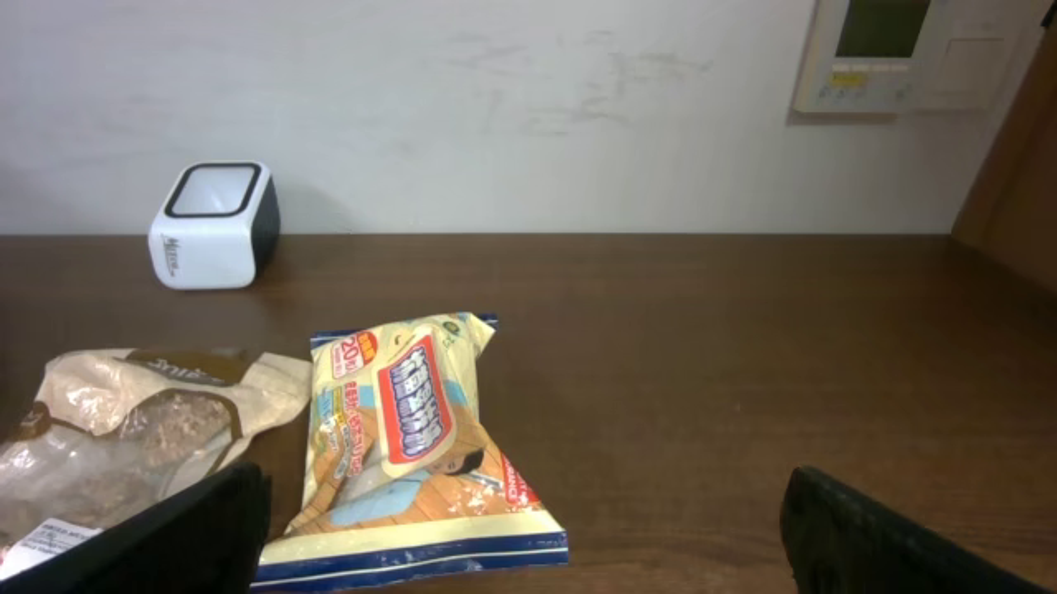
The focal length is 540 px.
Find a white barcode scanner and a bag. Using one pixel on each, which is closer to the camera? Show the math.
White barcode scanner: pixel (215, 230), depth ≈ 48.0 cm
Bag: pixel (420, 504), depth ≈ 23.4 cm
Comparison: 23.4 < 48.0
Closer to the camera: bag
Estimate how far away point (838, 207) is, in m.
0.657
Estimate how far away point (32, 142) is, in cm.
56.7
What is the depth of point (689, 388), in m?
0.393
